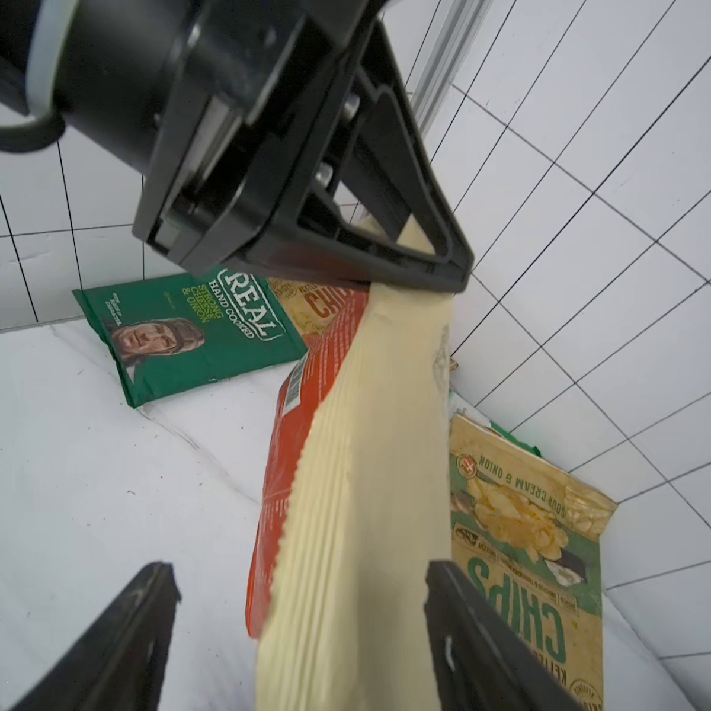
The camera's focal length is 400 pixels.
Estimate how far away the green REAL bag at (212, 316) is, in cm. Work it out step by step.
True size ~ 24.8 cm
Edges: (109, 347), (275, 298)
Size in pixels = sqrt((275 - 109)**2 + (347 - 298)**2) = 173 px
Depth = focal length * true size / size in pixels = 400 * 24.8 / 173 = 57.3 cm
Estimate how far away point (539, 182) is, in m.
0.49
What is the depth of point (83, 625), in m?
0.34
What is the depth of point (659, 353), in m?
0.42
